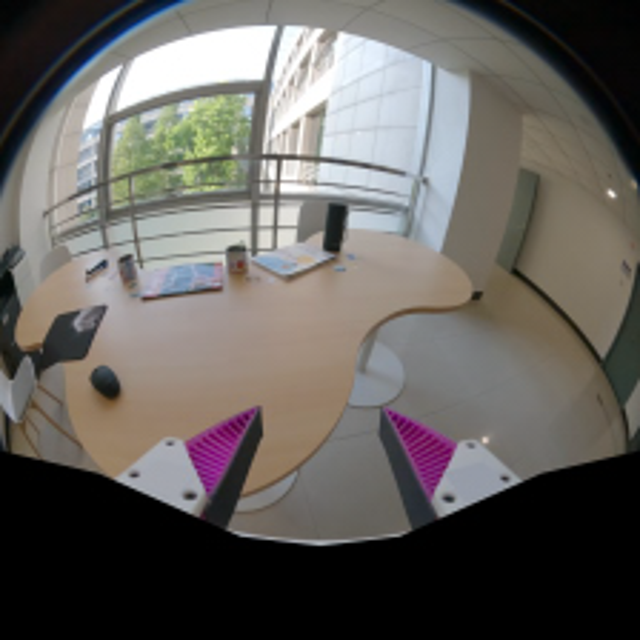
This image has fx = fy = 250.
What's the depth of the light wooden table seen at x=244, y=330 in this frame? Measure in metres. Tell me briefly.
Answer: About 0.58 m from the camera.
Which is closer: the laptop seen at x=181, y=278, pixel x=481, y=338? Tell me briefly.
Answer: The laptop seen at x=181, y=278 sits closer.
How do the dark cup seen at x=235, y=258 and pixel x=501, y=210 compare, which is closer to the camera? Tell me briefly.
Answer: The nearer one is the dark cup seen at x=235, y=258.
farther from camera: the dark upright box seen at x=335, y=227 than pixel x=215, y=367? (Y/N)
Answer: Y.
